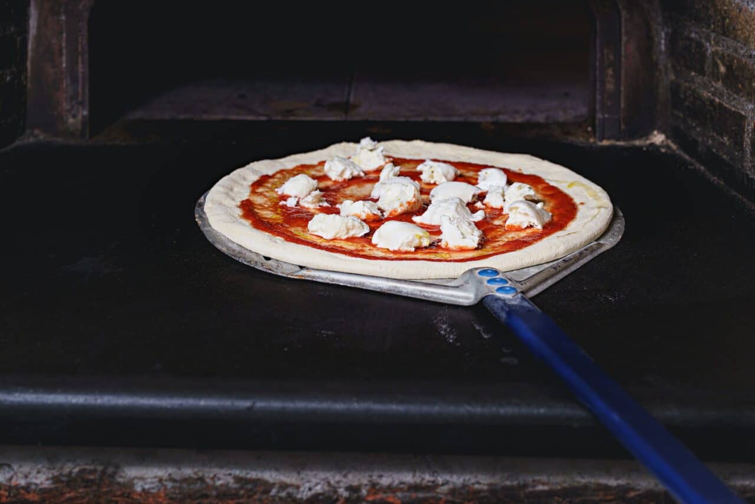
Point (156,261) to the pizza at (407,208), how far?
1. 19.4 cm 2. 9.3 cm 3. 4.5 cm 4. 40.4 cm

1.

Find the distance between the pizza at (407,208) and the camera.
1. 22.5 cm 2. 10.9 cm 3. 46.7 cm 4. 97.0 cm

4.

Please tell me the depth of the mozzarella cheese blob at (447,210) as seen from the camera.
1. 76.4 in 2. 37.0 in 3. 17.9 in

2.

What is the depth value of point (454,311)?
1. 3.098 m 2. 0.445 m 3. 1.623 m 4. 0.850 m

4.

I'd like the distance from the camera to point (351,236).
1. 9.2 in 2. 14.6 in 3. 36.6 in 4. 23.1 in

3.

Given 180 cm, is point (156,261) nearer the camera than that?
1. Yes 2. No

1.

